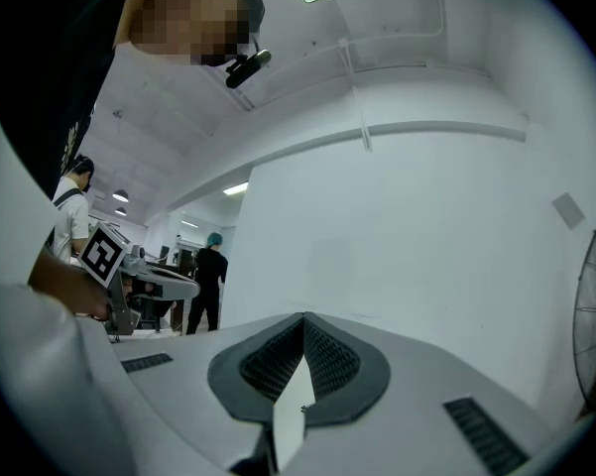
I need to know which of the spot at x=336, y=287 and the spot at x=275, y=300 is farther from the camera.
Of the two, the spot at x=336, y=287 and the spot at x=275, y=300, the farther is the spot at x=275, y=300.
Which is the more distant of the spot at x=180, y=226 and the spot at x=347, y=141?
Of the spot at x=180, y=226 and the spot at x=347, y=141, the one farther from the camera is the spot at x=180, y=226.
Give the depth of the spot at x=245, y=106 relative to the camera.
The estimated depth of the spot at x=245, y=106 from the camera is 1.792 meters.
